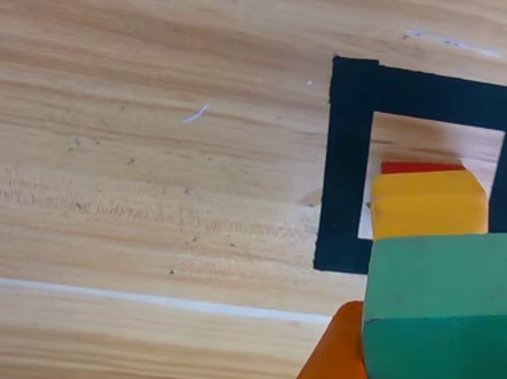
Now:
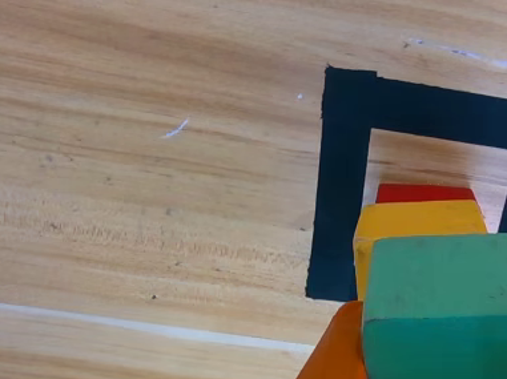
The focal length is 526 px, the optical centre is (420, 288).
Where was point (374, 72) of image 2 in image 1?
[376, 61]
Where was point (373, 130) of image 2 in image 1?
[375, 114]
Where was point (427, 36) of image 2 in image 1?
[424, 29]
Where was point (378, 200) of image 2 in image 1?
[381, 176]
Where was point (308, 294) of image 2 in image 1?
[315, 266]
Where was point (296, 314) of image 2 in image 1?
[304, 285]
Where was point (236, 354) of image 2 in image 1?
[248, 325]
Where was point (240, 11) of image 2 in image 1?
[256, 6]
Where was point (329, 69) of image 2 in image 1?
[336, 59]
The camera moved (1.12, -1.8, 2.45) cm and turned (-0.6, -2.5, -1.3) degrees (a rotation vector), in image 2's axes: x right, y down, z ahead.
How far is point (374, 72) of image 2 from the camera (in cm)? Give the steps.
In image 1: (376, 61)
Lens distortion: small
Corrected for the turn = (376, 61) rotated by (0.6, 2.5, 1.3) degrees = (404, 54)
Parallax in x = 404 - 374 = 30 px
Pixels from centre = 404 - 420 = -16 px
Depth = (focal length · move right - pixels from centre · move ahead) / parallax = (526 · 1.12 - (-16) · 2.45) / 30 = (589.12 - (-39.2)) / 30 = 628.32 / 30 = 20.9 cm
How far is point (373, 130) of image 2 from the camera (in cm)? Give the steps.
In image 1: (375, 114)
Lens distortion: small
Corrected for the turn = (375, 114) rotated by (0.6, 2.5, 1.3) degrees = (402, 108)
Parallax in x = 402 - 373 = 29 px
Pixels from centre = 402 - 420 = -18 px
Depth = (focal length · move right - pixels from centre · move ahead) / parallax = (526 · 1.12 - (-18) · 2.45) / 29 = (589.12 - (-44.1)) / 29 = 633.22 / 29 = 21.8 cm
